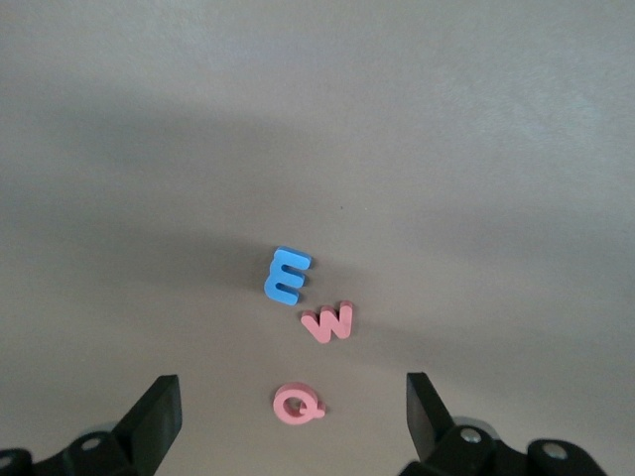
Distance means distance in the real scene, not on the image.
point [551, 70]–point [52, 128] distance: 31 cm
shallower of point [125, 305] and point [551, 70]: point [551, 70]
Euclidean distance point [1, 253] to point [283, 360]: 22 cm
farther of point [283, 360] and point [433, 15]: point [283, 360]
true distance point [125, 305] to point [433, 15]: 28 cm
